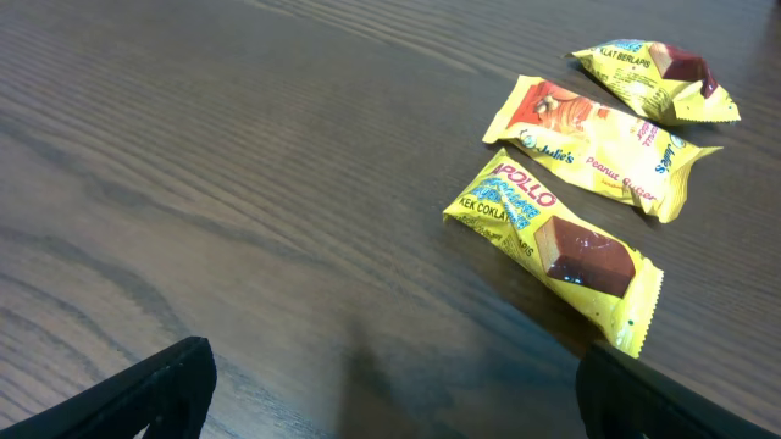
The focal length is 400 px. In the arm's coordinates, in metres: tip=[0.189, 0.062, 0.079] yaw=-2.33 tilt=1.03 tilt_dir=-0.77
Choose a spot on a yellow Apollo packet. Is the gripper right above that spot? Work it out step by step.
Yellow Apollo packet: pixel (590, 267)
Where the gripper would land: (383, 409)
Offset right in the image ~ 0.093 m
Offset up in the image ~ 0.058 m
Image right, in the arm's axes = (cos(yaw), sin(yaw)) = (cos(-2.33), sin(-2.33)) = (-0.688, -0.725)
Image up, in the arm's axes = (-sin(yaw), cos(yaw)) = (0.725, -0.688)
Move = offset right * image right + offset up * image up = 0.093 * (-0.688, -0.725) + 0.058 * (0.725, -0.688) = (-0.022, -0.107) m
Goal = tip + move = (0.189, 0.062) + (-0.022, -0.107) = (0.167, -0.045) m
Distance to move = sqrt((-0.022)**2 + (-0.107)**2) = 0.109 m
Lined up (within 0.02 m)? 0.109 >= 0.02, so no
